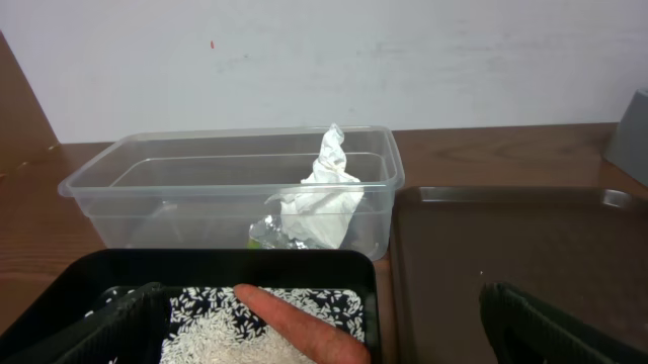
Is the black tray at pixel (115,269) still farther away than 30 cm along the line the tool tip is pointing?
No.
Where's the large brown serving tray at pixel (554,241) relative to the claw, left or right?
Right.
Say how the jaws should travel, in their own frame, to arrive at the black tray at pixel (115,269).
Left by 20.0 cm, then down by 13.9 cm, then forward by 17.1 cm.
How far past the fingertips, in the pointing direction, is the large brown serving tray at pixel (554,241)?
Roughly 21.2 cm.
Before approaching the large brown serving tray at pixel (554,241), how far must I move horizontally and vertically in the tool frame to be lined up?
Right by 24.1 cm, then down by 13.5 cm.
